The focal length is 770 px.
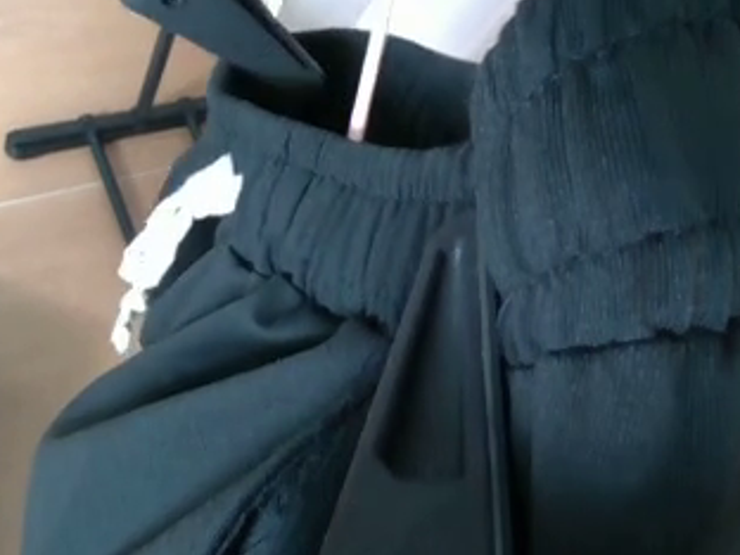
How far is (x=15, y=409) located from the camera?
118.0cm

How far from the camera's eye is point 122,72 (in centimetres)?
140.1

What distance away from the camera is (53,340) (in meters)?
1.227

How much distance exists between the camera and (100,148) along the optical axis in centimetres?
131.8

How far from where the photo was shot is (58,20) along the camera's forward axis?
1.385 m

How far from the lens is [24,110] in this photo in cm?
131.7

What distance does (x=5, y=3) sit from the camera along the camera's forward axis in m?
1.360
